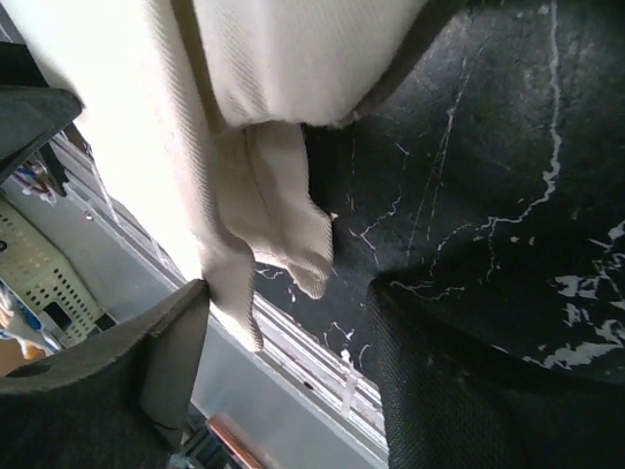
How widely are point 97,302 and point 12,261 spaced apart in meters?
0.165

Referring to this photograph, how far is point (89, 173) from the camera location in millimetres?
303

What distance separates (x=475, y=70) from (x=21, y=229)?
0.742 meters

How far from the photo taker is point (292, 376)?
0.276 m

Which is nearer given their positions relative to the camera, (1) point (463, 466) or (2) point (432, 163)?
(1) point (463, 466)

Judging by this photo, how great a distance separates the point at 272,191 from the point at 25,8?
0.111 metres

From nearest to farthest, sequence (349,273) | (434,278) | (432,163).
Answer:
(432,163) → (434,278) → (349,273)

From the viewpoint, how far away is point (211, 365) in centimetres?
43.2

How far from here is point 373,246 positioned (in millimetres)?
138

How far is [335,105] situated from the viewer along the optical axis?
85 millimetres

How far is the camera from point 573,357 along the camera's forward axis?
0.111 m

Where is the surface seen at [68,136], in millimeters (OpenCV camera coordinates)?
(-156, -63, 281)

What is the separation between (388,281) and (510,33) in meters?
0.083

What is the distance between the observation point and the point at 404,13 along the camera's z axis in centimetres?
6.7

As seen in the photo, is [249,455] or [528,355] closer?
[528,355]

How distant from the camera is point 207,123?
4.07 inches

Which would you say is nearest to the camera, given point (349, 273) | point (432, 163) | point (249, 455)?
point (432, 163)

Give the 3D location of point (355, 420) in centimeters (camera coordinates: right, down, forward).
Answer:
(2.4, 10.3, 25.4)

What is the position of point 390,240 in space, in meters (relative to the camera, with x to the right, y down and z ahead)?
(0.022, 0.002, 0.130)

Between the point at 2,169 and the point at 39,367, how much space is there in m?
0.143

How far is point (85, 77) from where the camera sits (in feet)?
0.516

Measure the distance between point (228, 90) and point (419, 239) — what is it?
6.2cm

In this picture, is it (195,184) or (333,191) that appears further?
(333,191)
